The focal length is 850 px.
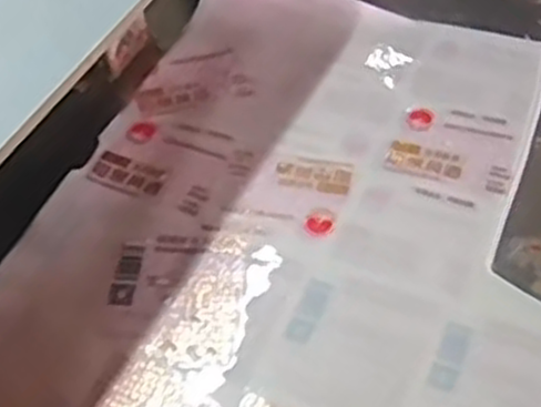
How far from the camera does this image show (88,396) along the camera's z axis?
1.375ft

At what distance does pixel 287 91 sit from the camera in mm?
540

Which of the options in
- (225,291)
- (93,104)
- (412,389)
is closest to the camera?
(412,389)

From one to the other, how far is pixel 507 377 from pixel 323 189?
15.1 centimetres

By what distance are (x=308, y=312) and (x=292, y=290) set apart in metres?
0.016

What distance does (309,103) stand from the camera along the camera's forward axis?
1.738ft

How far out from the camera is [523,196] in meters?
0.465

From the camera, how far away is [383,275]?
0.445m

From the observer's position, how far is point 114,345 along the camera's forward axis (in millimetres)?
435

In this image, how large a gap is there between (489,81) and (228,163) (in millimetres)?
172

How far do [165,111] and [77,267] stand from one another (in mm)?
120

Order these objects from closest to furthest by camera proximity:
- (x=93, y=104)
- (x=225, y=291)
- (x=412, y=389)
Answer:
(x=412, y=389), (x=225, y=291), (x=93, y=104)

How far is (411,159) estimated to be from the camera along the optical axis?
0.493 metres

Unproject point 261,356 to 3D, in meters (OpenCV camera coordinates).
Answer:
(-0.004, 0.074, 0.422)

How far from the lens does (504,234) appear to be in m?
0.450

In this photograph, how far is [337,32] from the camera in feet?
1.855

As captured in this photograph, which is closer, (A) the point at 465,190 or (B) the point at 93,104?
(A) the point at 465,190

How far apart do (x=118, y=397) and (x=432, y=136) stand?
0.230 metres

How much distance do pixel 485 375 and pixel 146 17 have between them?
34.6cm

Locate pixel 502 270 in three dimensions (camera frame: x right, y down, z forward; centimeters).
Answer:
(12.0, 3.4, 43.7)

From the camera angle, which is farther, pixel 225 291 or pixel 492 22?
pixel 492 22

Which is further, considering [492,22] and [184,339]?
[492,22]

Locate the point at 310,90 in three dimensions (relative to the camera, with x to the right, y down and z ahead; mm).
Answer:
(26, -72, 540)
